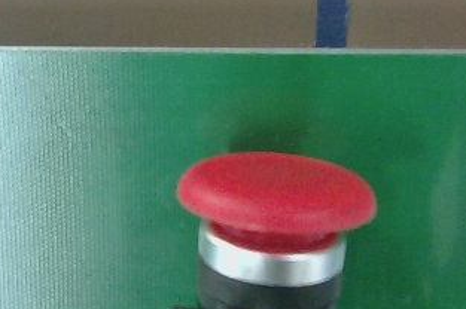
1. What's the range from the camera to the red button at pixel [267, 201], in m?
0.140 meters.
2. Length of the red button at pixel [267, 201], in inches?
1.7 inches.
